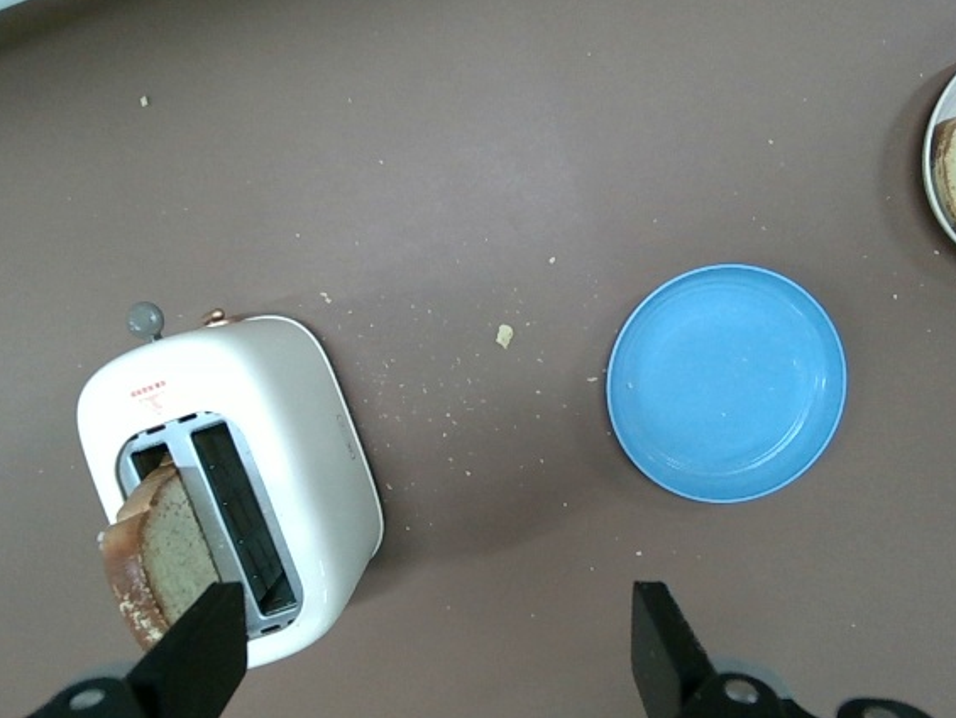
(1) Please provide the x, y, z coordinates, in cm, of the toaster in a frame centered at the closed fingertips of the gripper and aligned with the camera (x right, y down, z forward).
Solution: [-14.3, -3.1, 24.1]
